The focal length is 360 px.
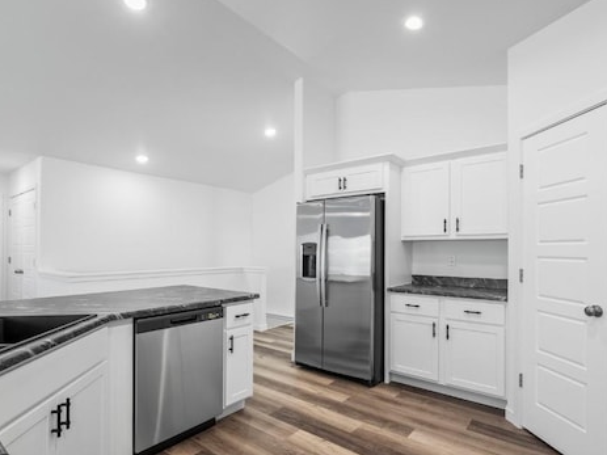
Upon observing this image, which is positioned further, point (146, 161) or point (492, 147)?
point (146, 161)

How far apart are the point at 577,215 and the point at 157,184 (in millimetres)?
5724

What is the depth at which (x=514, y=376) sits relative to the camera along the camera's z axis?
253 cm

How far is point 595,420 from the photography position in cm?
194

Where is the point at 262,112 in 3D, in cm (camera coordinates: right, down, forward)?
(-51, -145, 451)

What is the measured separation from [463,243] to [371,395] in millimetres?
1674

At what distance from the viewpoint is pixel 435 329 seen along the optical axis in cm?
308

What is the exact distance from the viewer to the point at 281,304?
639cm

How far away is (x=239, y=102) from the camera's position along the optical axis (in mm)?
4255

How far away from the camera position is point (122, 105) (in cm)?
397

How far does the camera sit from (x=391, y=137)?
4.03 m

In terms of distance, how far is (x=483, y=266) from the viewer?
338 centimetres

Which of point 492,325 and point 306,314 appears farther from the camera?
point 306,314

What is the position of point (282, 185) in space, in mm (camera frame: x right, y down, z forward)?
(-388, -780, 6682)

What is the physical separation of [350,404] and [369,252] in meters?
1.30

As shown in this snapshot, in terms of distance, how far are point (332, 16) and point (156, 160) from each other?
3755mm

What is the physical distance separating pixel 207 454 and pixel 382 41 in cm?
319

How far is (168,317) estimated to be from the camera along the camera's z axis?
218cm

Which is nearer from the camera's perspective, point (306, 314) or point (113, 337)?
point (113, 337)

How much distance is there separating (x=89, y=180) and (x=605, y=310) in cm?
588

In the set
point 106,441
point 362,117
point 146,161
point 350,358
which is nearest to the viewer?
point 106,441

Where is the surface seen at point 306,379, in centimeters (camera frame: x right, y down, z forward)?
(3, 146, 341)

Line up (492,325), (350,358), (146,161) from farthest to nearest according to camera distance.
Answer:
(146,161)
(350,358)
(492,325)
